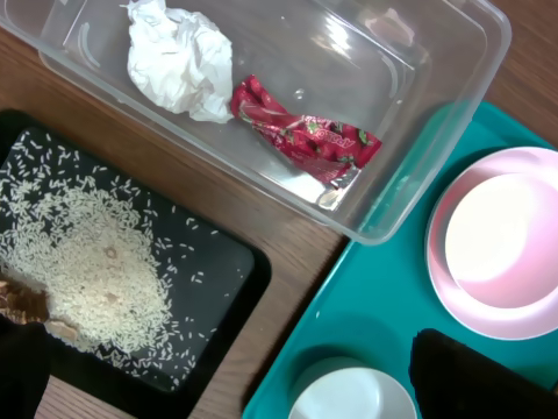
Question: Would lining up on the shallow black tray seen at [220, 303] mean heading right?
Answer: No

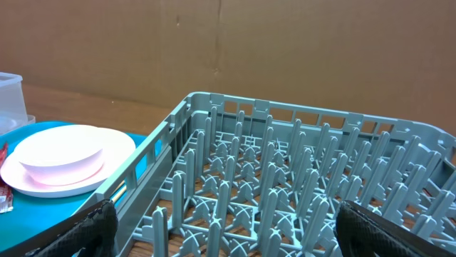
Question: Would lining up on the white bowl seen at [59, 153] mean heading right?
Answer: No

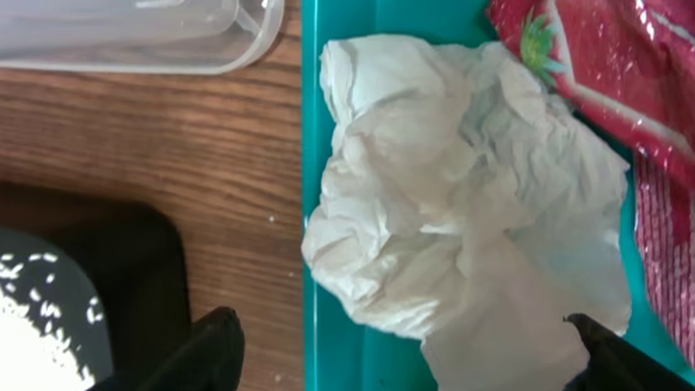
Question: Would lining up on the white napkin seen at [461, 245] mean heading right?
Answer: Yes

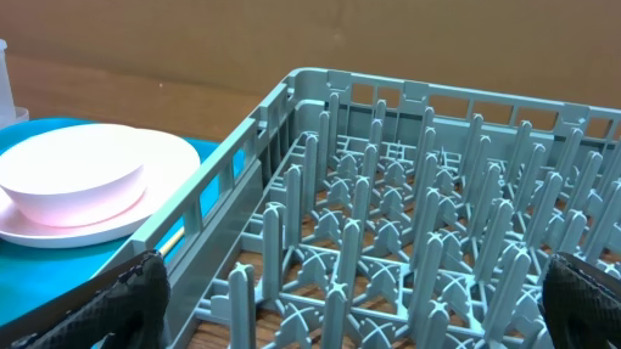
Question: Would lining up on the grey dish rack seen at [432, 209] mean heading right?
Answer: Yes

